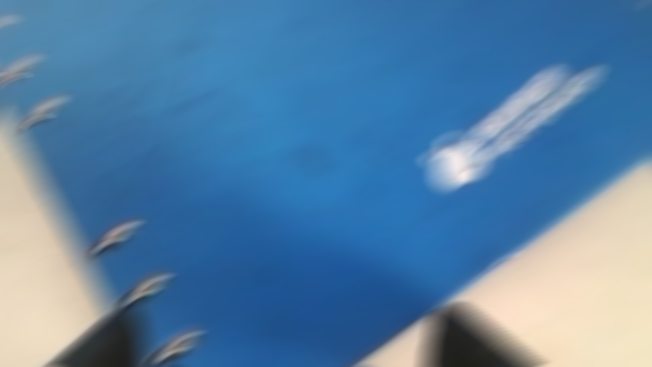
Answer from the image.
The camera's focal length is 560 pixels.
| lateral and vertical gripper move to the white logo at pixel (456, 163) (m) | right 0.041, then up 0.033 |
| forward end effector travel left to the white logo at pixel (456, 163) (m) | 0.023 |
